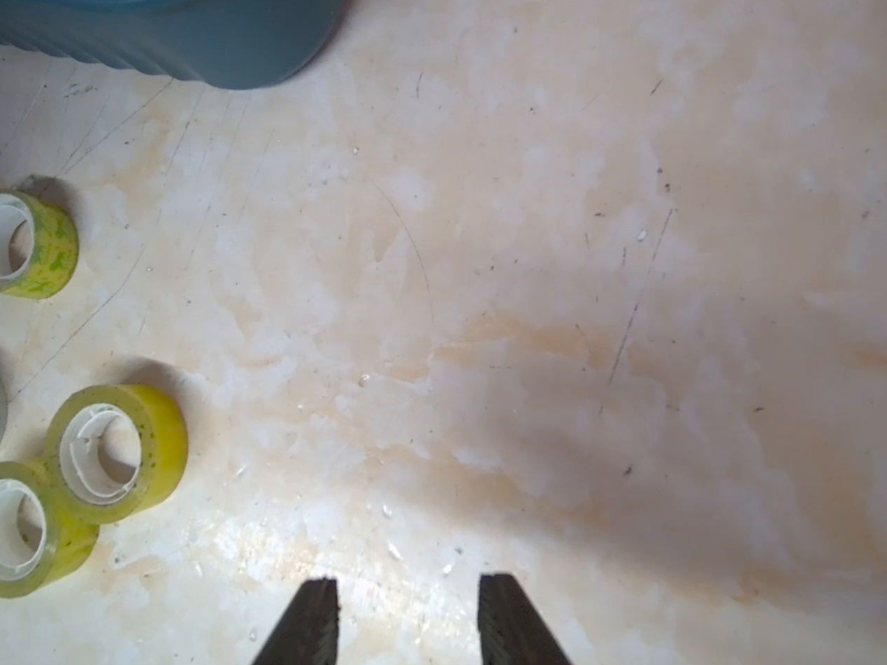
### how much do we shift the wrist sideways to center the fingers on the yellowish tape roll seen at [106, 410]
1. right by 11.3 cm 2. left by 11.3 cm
2.

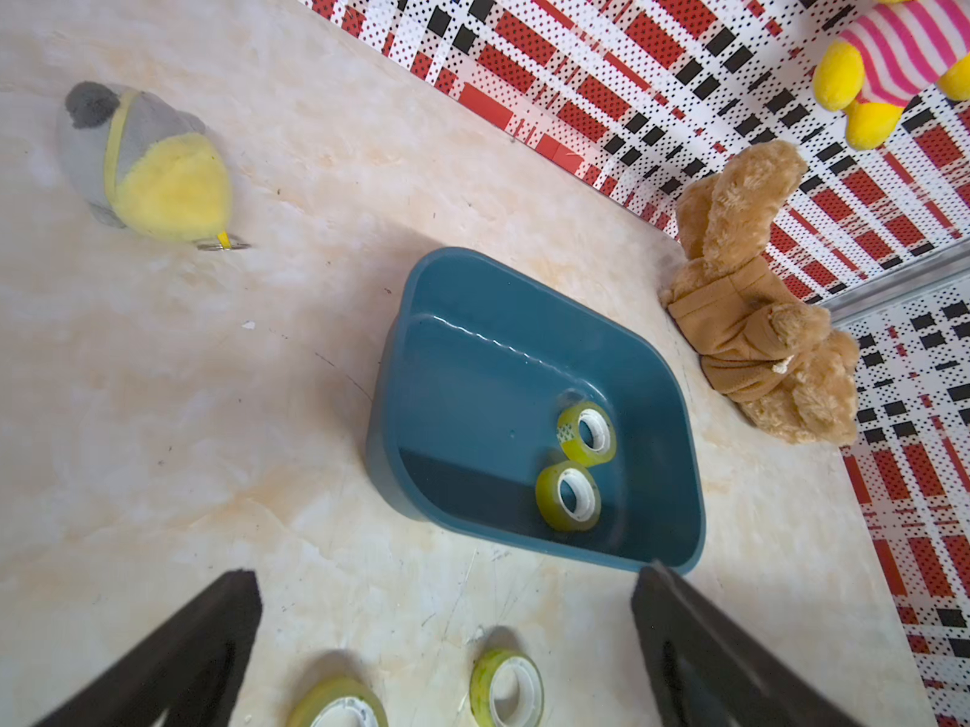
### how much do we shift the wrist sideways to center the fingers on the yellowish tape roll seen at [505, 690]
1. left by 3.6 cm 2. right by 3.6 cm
2.

